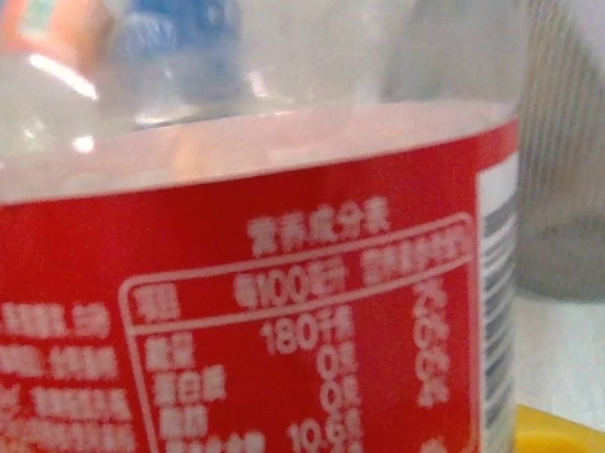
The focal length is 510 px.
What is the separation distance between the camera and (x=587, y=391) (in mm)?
291

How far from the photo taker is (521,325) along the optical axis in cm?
29.3

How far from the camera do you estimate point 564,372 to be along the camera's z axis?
29.1 cm

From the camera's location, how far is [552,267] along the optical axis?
0.817 feet

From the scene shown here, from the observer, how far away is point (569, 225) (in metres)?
0.209

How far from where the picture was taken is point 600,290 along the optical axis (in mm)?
251

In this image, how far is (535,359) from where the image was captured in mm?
290

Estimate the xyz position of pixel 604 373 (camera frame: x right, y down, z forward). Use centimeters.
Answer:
(16.7, 8.2, 29.5)

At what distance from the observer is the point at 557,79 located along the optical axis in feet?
0.526

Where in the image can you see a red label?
(218,337)

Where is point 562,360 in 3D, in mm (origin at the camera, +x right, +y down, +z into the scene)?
(144, 74, 293)

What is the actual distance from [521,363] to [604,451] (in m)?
0.238

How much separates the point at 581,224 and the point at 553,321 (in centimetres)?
11.4
